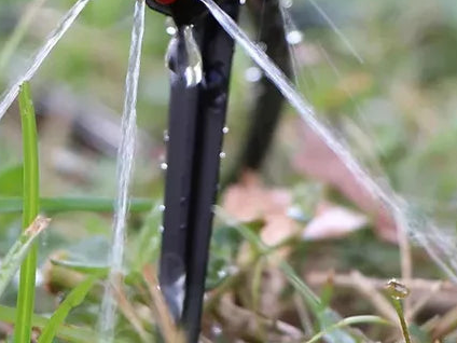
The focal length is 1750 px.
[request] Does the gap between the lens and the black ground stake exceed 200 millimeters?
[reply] yes
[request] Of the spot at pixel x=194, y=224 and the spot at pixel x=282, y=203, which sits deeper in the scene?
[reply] The spot at pixel x=282, y=203 is more distant.
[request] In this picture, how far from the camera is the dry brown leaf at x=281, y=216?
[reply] Looks like 356 millimeters.
